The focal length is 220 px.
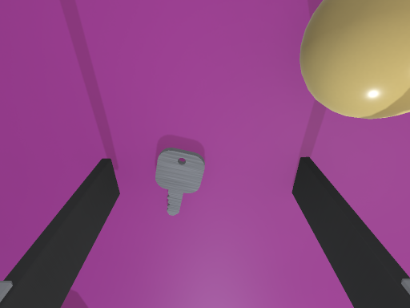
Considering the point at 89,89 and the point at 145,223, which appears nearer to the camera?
the point at 89,89

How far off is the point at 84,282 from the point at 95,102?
0.486ft

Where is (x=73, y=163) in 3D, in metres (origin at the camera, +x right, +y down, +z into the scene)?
(-0.070, 0.005, 0.115)

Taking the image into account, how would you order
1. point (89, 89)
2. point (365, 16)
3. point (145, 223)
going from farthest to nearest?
1. point (145, 223)
2. point (89, 89)
3. point (365, 16)

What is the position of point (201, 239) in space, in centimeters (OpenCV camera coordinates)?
(-0.2, 5.5, 13.8)

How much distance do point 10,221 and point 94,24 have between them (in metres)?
0.137

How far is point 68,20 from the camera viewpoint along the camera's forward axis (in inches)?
3.29

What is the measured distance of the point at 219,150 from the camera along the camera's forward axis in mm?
107

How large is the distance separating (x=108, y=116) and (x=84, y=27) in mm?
36

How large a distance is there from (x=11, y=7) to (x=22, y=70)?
0.023m

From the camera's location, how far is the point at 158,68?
0.090 m

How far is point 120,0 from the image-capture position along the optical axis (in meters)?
0.080

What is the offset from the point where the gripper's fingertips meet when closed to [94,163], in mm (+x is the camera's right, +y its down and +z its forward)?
(-59, -6, 4)

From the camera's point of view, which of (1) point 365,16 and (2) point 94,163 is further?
(2) point 94,163

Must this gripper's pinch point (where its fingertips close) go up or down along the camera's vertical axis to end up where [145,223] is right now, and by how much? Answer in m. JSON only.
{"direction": "down", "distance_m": 0.032}

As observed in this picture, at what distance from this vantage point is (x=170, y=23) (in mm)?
82

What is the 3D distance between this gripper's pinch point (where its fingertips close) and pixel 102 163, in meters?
0.049

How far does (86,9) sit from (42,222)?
0.128 meters

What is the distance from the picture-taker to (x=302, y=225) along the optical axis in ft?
0.421

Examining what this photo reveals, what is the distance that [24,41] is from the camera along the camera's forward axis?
3.45 inches

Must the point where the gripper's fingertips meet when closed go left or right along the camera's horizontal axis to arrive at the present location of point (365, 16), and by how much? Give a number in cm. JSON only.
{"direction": "right", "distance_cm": 3.6}

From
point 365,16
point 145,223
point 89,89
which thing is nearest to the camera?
point 365,16

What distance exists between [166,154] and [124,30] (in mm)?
54

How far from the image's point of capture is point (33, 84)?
96mm

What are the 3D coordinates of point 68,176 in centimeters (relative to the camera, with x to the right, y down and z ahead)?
(-7.6, 1.3, 11.9)

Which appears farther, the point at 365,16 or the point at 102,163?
the point at 102,163

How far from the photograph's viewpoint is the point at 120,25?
8.4cm
